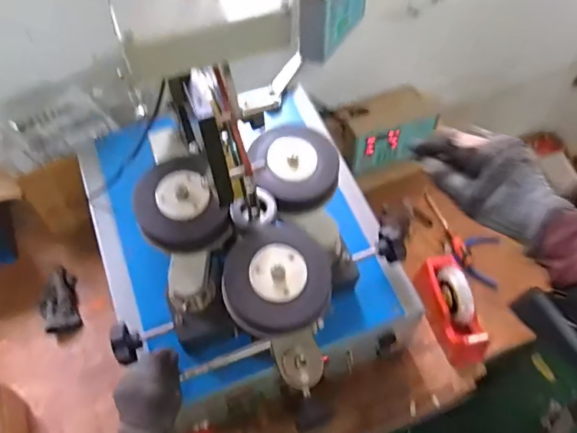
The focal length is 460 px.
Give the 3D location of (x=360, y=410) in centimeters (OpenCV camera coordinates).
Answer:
(13.2, 35.6, 85.3)

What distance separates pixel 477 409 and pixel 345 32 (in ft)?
3.998

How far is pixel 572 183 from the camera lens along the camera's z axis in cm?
174.8

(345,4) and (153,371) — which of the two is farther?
(345,4)

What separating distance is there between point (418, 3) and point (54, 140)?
96.1 centimetres

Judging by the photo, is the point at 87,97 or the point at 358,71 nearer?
the point at 87,97

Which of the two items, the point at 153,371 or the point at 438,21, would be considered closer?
the point at 153,371

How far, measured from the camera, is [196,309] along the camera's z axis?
2.304 ft

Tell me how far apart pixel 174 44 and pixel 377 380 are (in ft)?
2.436

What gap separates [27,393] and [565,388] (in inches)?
57.16

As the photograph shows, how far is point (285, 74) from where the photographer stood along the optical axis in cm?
100.1

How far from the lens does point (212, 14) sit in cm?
29.6

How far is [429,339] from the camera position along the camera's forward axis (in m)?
0.958

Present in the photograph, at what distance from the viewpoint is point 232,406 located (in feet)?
2.624

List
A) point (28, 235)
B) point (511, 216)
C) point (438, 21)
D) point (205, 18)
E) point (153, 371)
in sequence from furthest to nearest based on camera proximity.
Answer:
point (438, 21), point (28, 235), point (153, 371), point (511, 216), point (205, 18)

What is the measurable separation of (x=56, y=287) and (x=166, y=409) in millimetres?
560

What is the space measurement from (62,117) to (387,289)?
2.501ft

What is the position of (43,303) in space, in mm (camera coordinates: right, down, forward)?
(-517, 183, 964)

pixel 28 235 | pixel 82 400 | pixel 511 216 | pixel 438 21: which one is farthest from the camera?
pixel 438 21

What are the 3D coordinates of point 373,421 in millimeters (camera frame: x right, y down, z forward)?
(156, 378, 854)

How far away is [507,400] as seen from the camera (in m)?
1.466

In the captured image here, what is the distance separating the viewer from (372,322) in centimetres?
78.0

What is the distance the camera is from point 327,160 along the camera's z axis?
0.660 meters
